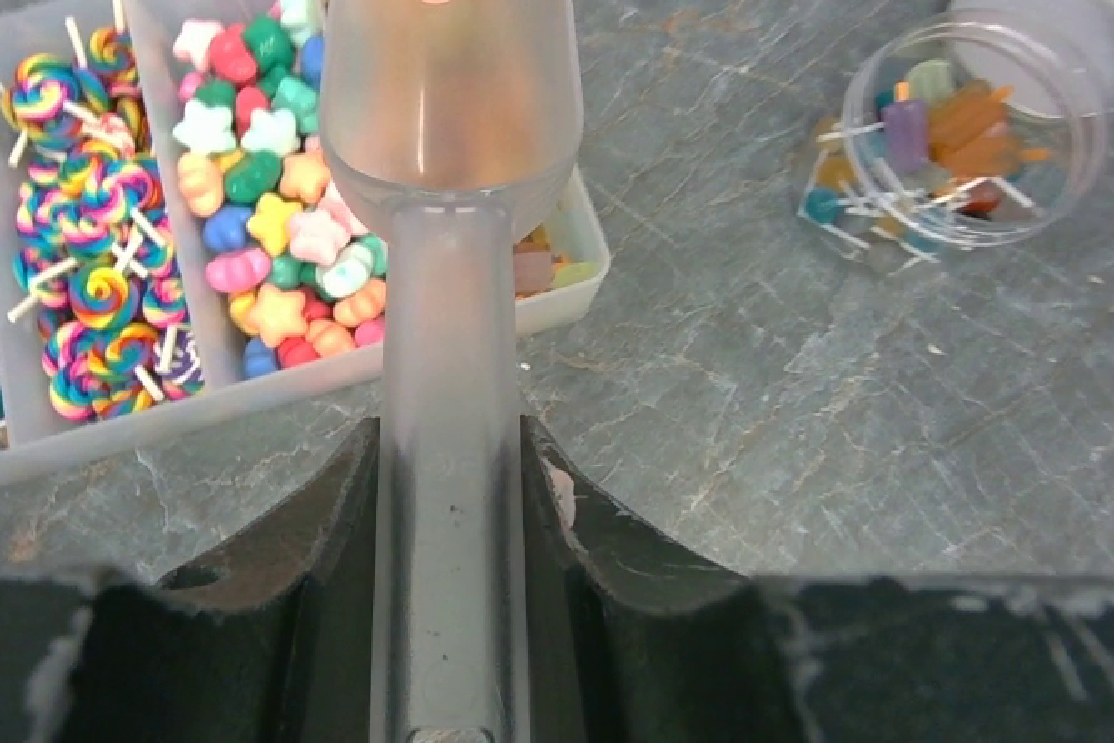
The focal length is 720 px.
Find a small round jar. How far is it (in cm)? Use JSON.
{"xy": [936, 172], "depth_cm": 27.2}
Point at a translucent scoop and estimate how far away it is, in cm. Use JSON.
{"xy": [452, 84], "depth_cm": 14.5}
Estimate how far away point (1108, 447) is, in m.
0.276
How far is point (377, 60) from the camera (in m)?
0.150
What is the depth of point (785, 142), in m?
0.309
